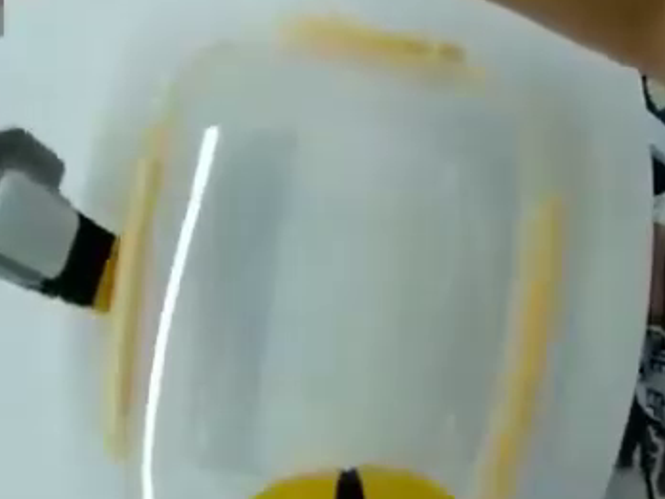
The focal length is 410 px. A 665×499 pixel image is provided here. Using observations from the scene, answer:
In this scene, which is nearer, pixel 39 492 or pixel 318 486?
pixel 318 486

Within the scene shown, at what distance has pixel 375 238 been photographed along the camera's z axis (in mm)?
204

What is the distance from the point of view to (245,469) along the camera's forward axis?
0.621ft

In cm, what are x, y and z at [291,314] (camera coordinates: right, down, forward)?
(-2.1, 3.2, 19.9)

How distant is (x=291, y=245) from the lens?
0.202 meters

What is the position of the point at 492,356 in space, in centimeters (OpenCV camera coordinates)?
(8.7, 5.7, 20.1)

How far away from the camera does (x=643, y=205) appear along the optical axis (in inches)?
8.48

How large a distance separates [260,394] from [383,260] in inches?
3.65

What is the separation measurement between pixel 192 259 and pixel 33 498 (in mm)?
211

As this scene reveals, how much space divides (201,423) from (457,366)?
0.140m

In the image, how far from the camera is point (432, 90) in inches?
8.40

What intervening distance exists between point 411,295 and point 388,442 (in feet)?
0.261

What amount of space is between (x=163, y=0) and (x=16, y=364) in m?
0.251

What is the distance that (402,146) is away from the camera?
20.9 cm

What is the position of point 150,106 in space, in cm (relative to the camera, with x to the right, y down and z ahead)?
(-10.5, -8.4, 20.5)

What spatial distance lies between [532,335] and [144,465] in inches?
9.18

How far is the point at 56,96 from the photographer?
0.669 ft

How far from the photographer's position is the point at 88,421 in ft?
0.614

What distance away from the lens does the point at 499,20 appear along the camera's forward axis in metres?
0.222

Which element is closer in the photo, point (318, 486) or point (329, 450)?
point (318, 486)
